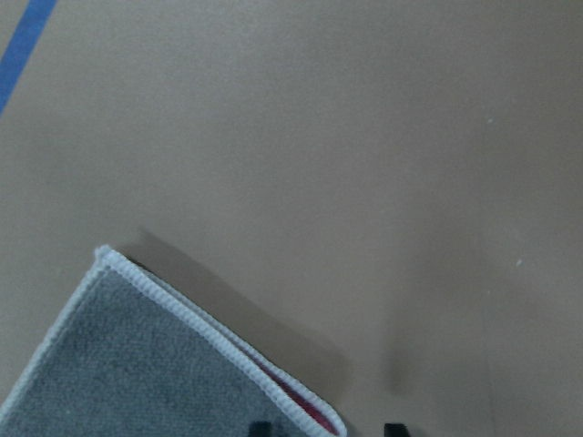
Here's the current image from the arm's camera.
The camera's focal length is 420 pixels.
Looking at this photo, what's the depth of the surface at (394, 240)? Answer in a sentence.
The surface at (394, 240) is at a depth of 155 mm.

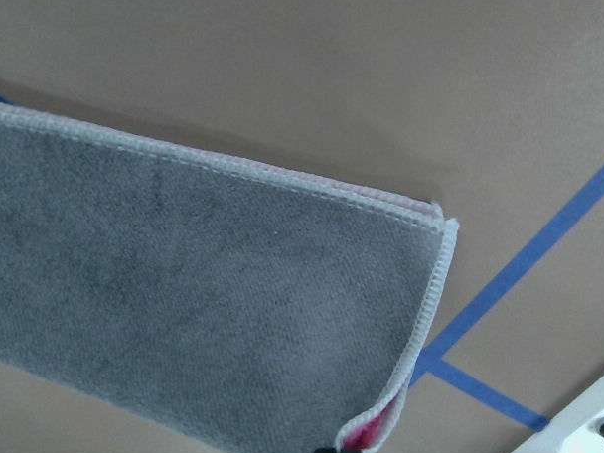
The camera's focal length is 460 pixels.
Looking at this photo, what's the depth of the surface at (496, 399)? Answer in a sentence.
The surface at (496, 399) is at a depth of 241 mm.

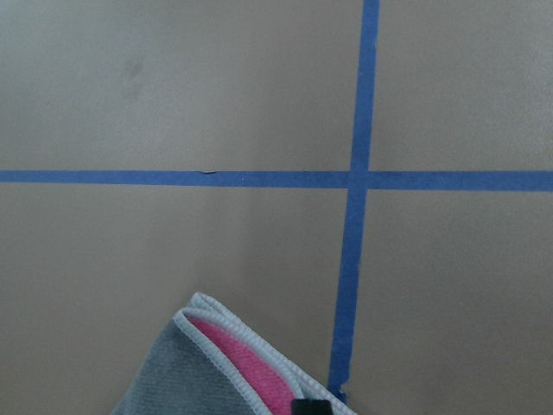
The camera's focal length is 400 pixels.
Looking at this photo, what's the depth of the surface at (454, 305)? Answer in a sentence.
The surface at (454, 305) is at a depth of 180 mm.

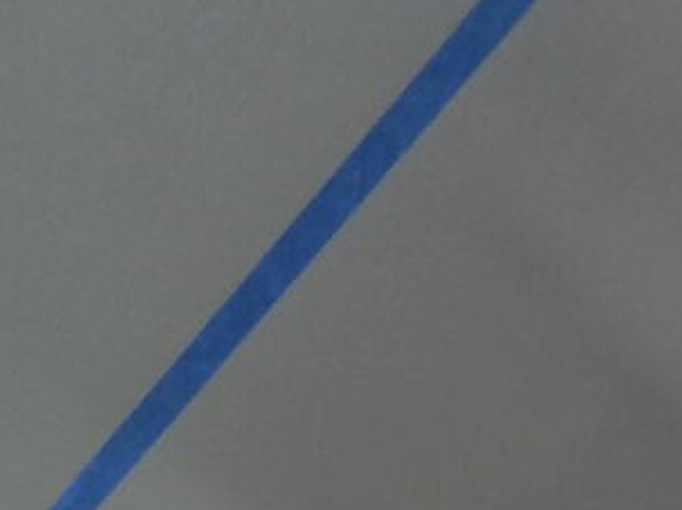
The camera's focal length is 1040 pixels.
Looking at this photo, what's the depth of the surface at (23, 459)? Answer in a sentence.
The surface at (23, 459) is at a depth of 287 mm.

